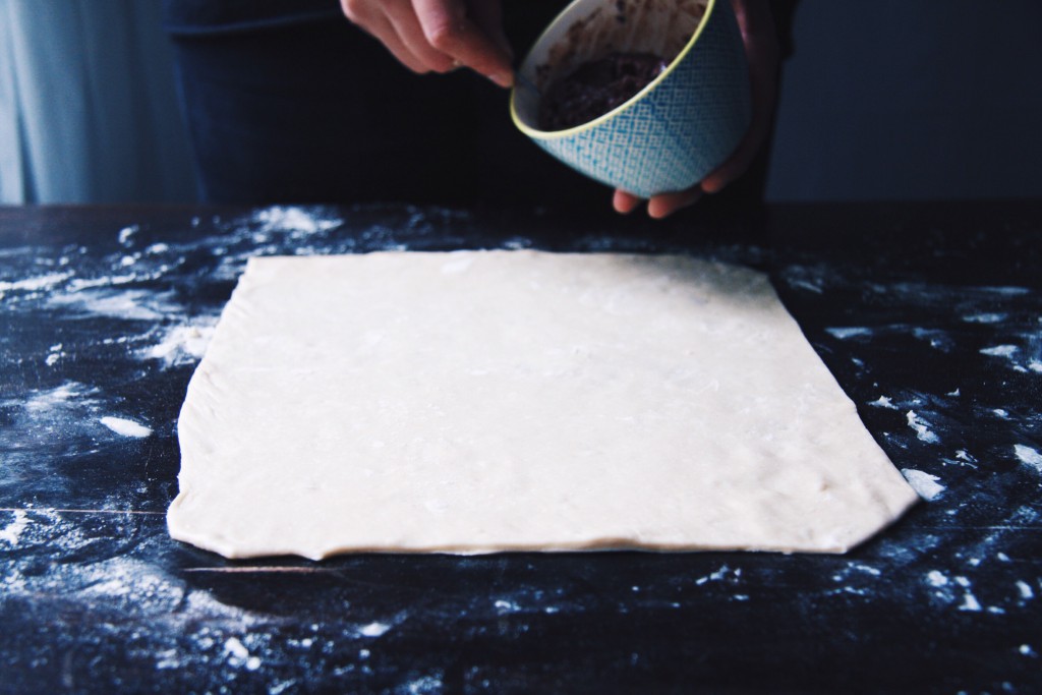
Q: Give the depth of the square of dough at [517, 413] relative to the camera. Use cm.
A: Roughly 65.8 centimetres.
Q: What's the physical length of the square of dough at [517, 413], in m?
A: 0.340 metres or so.
